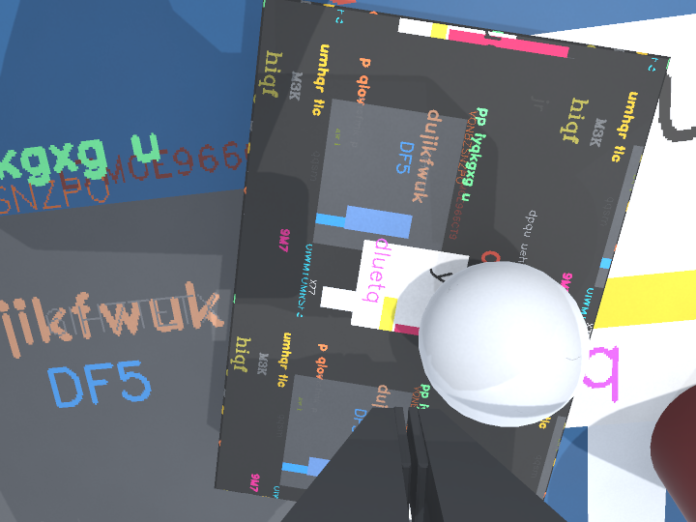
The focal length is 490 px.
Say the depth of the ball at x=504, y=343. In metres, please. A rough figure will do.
0.10

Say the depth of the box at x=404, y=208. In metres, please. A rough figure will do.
0.14

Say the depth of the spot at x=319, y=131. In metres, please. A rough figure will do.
0.13

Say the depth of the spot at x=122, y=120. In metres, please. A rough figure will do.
0.16

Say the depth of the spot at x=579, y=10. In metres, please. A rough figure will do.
0.15

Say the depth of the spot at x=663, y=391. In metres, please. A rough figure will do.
0.17

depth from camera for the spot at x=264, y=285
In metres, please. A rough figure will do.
0.14

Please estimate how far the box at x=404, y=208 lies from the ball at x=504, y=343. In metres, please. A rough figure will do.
0.05

